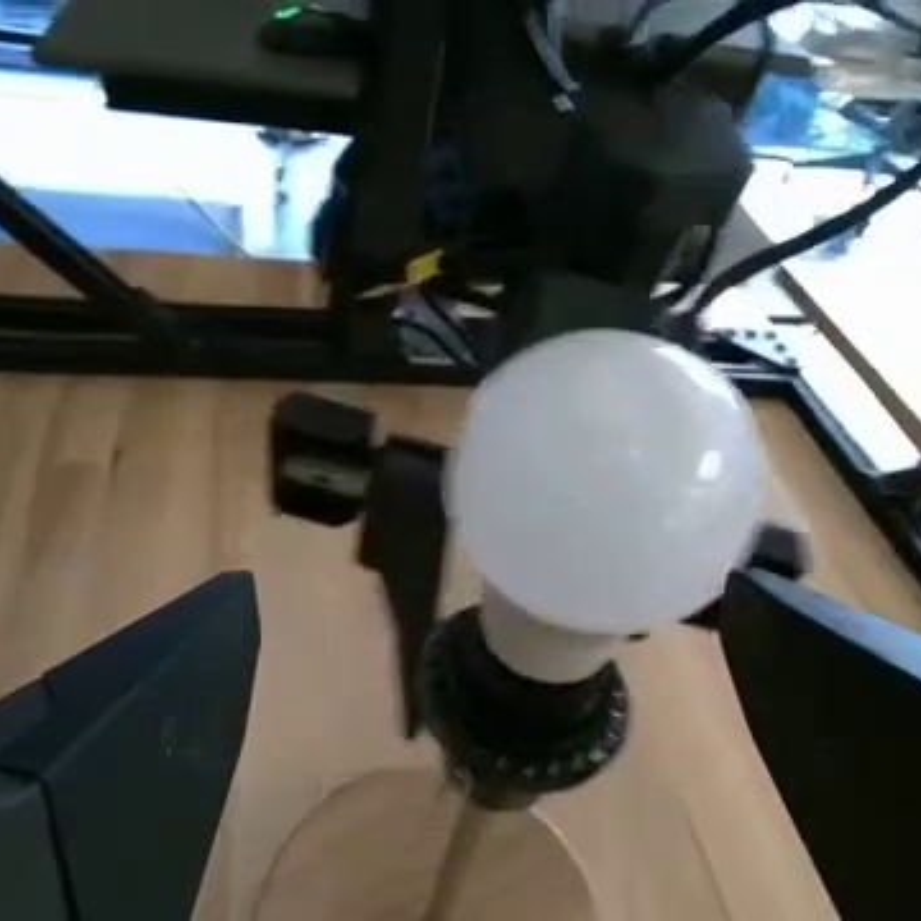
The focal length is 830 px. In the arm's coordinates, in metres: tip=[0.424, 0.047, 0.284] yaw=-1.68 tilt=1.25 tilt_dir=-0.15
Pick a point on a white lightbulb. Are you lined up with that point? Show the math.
White lightbulb: pixel (612, 487)
Where the gripper would land, going straight down: below the image
Offset right in the image ≈ 0.026 m
Offset up in the image ≈ 0.041 m
Image right, in the arm's axes = (cos(yaw), sin(yaw)) = (cos(-1.68), sin(-1.68)) = (-0.109, -0.994)
Image up, in the arm's axes = (-sin(yaw), cos(yaw)) = (0.994, -0.109)
Move = offset right × image right + offset up × image up = 0.026 × (-0.109, -0.994) + 0.041 × (0.994, -0.109) = (0.038, -0.030) m
Goal = tip + move = (0.424, 0.047) + (0.038, -0.030) = (0.462, 0.017) m
Distance to move = √(0.038² + (-0.030)²) = 0.048 m
Lined up (within 0.02 m)? 0.048 ≥ 0.02, so no
